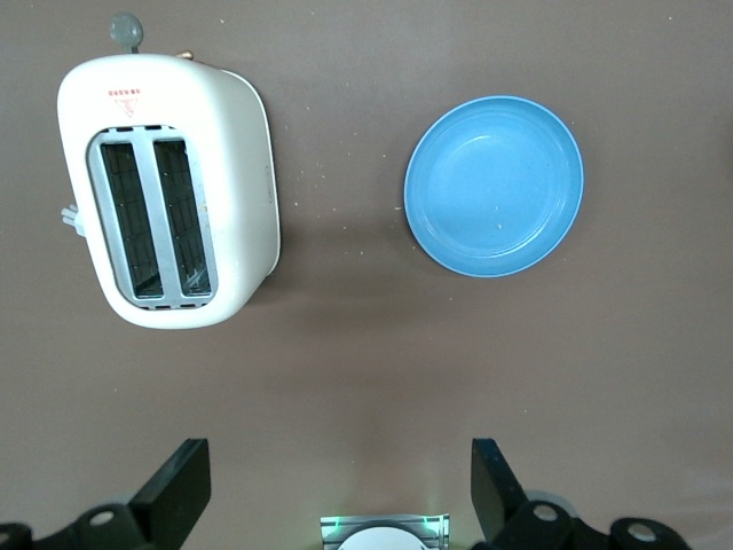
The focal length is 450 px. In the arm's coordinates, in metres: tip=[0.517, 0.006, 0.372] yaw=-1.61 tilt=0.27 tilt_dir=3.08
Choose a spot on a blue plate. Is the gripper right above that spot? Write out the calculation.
Blue plate: at (493, 185)
Spot straight below the gripper: (363, 220)
Offset right in the picture ≈ 0.150 m
Offset up in the picture ≈ 0.040 m
Picture right, in the arm's axes = (cos(yaw), sin(yaw)) = (cos(-1.61), sin(-1.61)) = (-0.039, -0.999)
Picture up, in the arm's axes = (-sin(yaw), cos(yaw)) = (0.999, -0.039)
Move = offset right · picture right + offset up · picture up = 0.150 · (-0.039, -0.999) + 0.040 · (0.999, -0.039) = (0.034, -0.151) m
Target = tip + move = (0.517, 0.006) + (0.034, -0.151) = (0.551, -0.145) m
Length of the move = √(0.034² + (-0.151)²) = 0.155 m
Lined up (within 0.02 m)? 0.155 ≥ 0.02, so no
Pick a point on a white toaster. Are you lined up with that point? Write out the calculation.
White toaster: at (173, 189)
Spot straight below the gripper: (363, 220)
Offset right in the picture ≈ -0.156 m
Offset up in the picture ≈ 0.060 m
Picture right, in the arm's axes = (cos(yaw), sin(yaw)) = (cos(-1.61), sin(-1.61)) = (-0.039, -0.999)
Picture up, in the arm's axes = (-sin(yaw), cos(yaw)) = (0.999, -0.039)
Move = offset right · picture right + offset up · picture up = -0.156 · (-0.039, -0.999) + 0.060 · (0.999, -0.039) = (0.066, 0.154) m
Target = tip + move = (0.517, 0.006) + (0.066, 0.154) = (0.583, 0.160) m
Length of the move = √(0.066² + 0.154²) = 0.168 m
Lined up (within 0.02 m)? 0.168 ≥ 0.02, so no
